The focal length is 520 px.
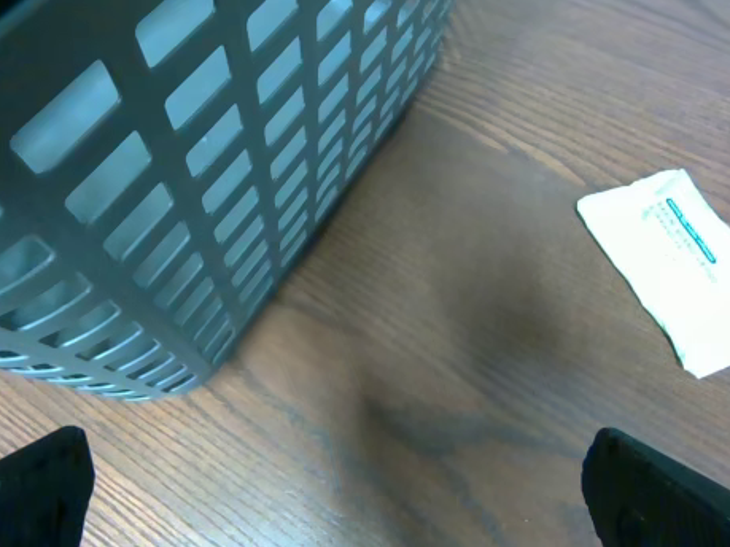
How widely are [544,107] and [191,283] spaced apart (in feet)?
1.071

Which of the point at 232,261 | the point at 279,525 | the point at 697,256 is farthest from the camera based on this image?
the point at 697,256

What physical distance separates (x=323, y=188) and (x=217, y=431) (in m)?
0.157

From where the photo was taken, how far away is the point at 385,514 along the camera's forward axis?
0.285m

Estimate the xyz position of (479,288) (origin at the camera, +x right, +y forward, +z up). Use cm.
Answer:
(7.5, 34.5, -1.0)

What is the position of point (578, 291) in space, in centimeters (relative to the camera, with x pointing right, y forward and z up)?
(13.8, 34.4, -1.2)

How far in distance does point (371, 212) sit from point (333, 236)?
3.3cm

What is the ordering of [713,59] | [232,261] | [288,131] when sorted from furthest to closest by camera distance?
[713,59] > [232,261] > [288,131]

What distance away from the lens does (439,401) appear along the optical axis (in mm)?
312

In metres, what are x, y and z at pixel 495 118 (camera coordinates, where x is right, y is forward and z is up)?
(0.101, 0.409, 0.121)

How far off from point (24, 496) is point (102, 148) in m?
0.080

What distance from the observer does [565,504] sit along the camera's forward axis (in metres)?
0.288

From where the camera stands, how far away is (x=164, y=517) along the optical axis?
0.282 m

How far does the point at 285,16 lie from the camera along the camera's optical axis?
6.35 inches

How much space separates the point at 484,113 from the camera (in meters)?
0.411

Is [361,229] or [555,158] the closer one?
[361,229]

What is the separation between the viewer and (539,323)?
0.334m

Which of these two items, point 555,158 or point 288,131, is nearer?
point 288,131

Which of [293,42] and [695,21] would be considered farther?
[695,21]

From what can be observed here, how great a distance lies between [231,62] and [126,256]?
6.6 cm

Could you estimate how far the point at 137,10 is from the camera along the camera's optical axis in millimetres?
106

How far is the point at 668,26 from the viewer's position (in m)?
0.457

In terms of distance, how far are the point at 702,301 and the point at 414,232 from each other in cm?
18.3
